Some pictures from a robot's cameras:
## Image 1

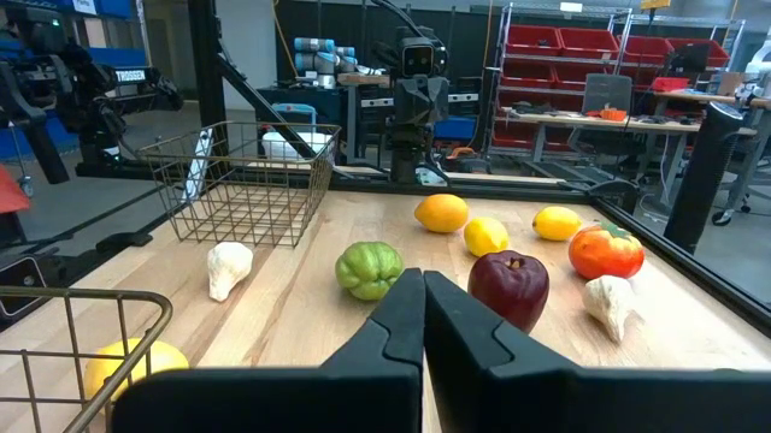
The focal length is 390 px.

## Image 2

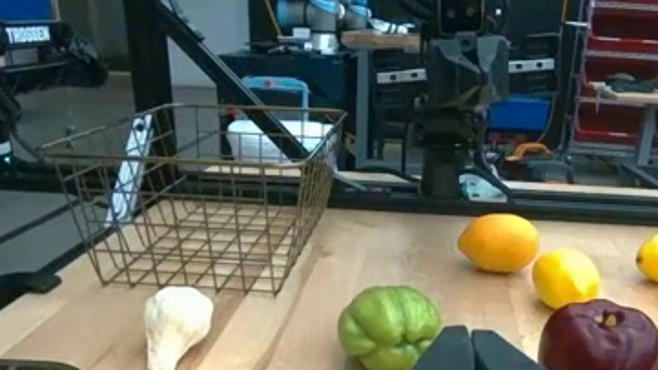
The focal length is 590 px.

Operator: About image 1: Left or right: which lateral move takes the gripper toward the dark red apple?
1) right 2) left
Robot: 1
